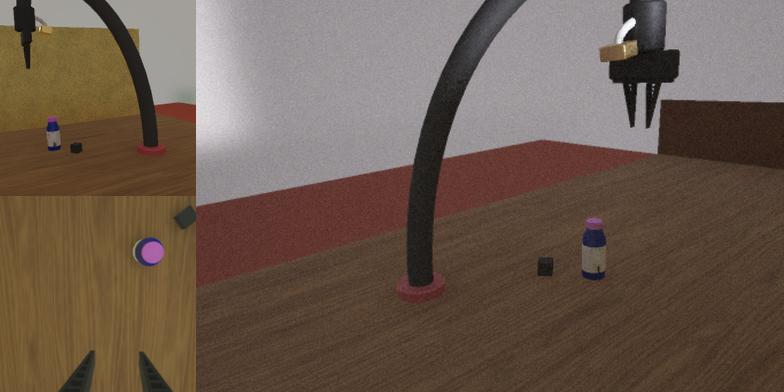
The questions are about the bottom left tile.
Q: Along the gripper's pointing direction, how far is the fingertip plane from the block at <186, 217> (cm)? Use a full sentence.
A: The block at <186, 217> lies ahead of the gripper tips, along the gripper axis, by 25.5 cm.
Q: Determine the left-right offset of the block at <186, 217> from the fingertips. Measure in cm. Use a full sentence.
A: I need to move sideways to line up with the block at <186, 217>, and the move is 11.9 cm to the right.
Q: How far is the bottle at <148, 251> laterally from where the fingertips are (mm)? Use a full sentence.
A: The horizontal offset in the image from the tool tip to the bottle at <148, 251> is 43 mm to the right.
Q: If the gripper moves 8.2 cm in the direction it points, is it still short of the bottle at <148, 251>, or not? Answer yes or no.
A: yes
